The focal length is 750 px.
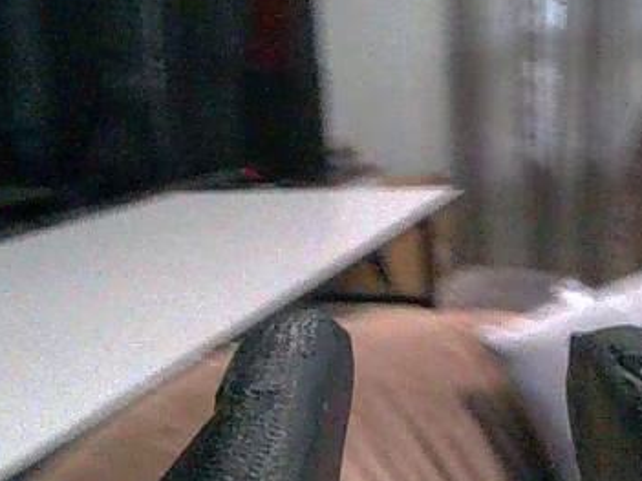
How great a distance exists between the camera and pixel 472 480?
2.039 feet

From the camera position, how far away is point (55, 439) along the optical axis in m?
0.554

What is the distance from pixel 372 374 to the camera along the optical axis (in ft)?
2.132

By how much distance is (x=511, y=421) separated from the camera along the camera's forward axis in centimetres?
65.7

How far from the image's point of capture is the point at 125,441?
519 mm

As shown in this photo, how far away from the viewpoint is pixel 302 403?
7.3 cm

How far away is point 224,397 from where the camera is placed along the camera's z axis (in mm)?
77

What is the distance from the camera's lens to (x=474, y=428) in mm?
639

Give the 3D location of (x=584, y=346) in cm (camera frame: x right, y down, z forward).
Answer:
(3.2, 1.3, 8.7)

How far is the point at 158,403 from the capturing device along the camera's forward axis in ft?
1.846
